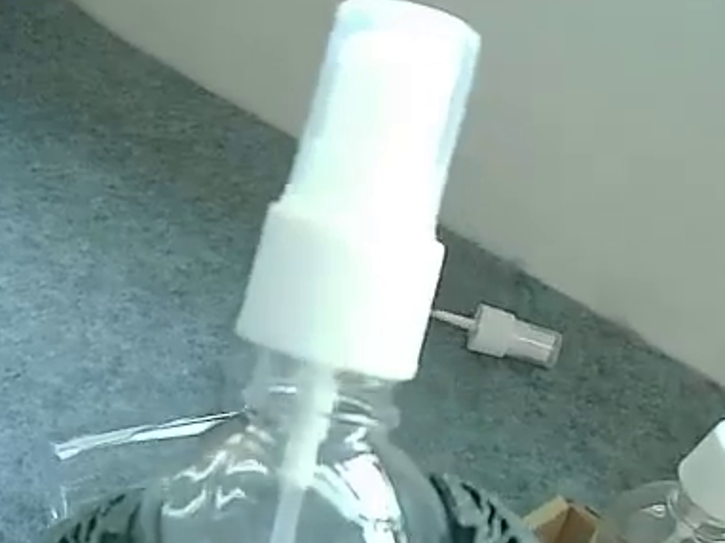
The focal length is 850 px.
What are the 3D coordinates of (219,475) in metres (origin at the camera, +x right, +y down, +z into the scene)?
(-0.017, 0.024, 0.098)

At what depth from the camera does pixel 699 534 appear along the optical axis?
0.225m

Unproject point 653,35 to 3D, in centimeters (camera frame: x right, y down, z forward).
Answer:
(12.6, -10.2, 38.9)

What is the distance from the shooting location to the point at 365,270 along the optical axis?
89 millimetres

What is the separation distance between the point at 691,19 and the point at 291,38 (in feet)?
0.745

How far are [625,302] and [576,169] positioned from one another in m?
0.073

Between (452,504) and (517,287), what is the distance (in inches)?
14.15

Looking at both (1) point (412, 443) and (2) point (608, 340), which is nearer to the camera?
(1) point (412, 443)

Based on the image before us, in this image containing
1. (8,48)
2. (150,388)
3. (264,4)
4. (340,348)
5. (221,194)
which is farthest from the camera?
(8,48)

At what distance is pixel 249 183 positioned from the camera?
49.3 centimetres

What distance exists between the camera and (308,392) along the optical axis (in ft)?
0.298

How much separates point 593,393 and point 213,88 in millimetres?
318

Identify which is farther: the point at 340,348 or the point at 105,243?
the point at 105,243

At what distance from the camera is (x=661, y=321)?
0.437 metres

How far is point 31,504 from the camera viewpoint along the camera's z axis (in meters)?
0.304

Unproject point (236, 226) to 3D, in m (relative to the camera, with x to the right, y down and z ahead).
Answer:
(-0.068, -0.024, 0.458)

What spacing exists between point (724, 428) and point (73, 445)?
9.20 inches

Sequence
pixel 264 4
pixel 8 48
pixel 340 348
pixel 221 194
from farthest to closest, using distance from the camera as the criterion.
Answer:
pixel 8 48 → pixel 264 4 → pixel 221 194 → pixel 340 348

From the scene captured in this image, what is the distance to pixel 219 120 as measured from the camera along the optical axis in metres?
0.540

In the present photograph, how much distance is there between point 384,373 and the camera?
92 millimetres

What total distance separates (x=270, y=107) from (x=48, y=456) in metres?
0.290

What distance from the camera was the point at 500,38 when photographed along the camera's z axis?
43.3 centimetres
